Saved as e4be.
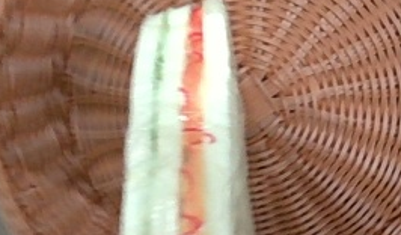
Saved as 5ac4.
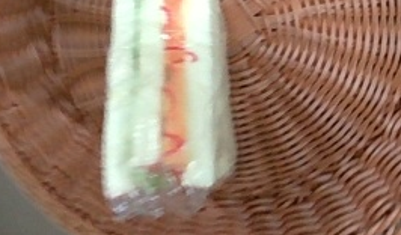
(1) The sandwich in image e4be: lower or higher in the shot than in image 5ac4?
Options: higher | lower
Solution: lower
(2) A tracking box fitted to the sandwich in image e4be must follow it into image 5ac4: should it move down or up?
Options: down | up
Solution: up
